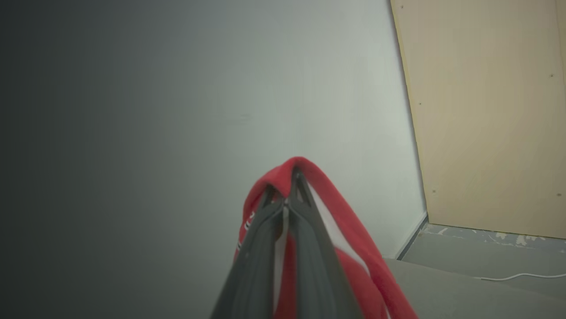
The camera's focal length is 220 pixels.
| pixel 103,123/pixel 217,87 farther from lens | pixel 217,87 |
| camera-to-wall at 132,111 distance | 400 mm |
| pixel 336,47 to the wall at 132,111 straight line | 668 mm |
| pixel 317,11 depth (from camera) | 683 mm |
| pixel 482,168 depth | 903 mm |
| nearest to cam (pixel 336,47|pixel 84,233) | pixel 84,233 |
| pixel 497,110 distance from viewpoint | 803 mm |
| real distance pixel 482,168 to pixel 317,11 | 942 mm |
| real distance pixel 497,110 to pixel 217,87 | 1044 mm |
